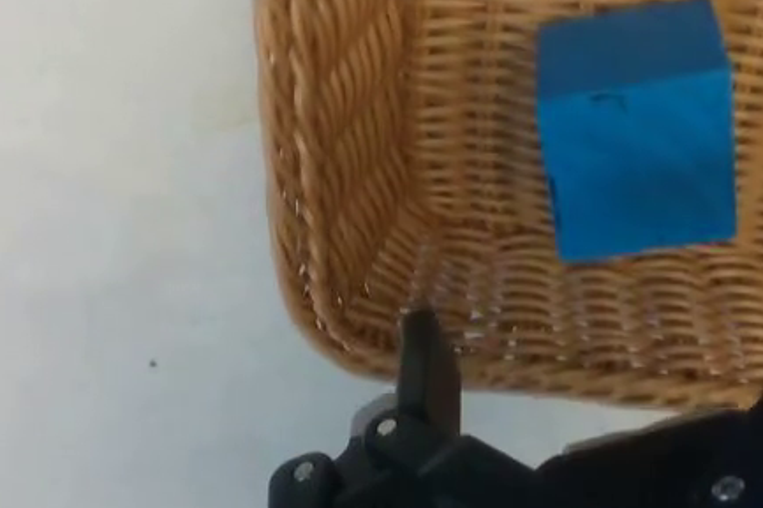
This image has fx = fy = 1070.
the blue block, width
Give it in cm. Tell me briefly.
My estimate is 4.8cm.
